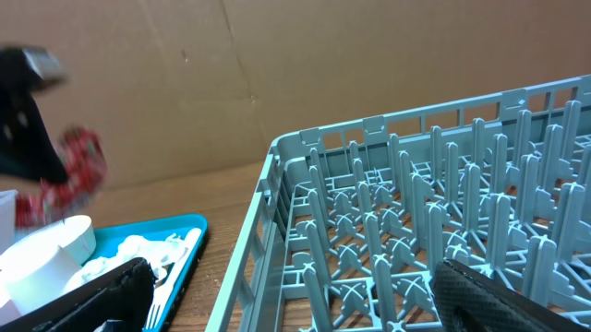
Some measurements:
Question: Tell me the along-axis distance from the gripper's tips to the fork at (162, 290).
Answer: 18.4 cm

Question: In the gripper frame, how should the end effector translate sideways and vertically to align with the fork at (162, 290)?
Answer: 15.4 cm left, 20.9 cm down

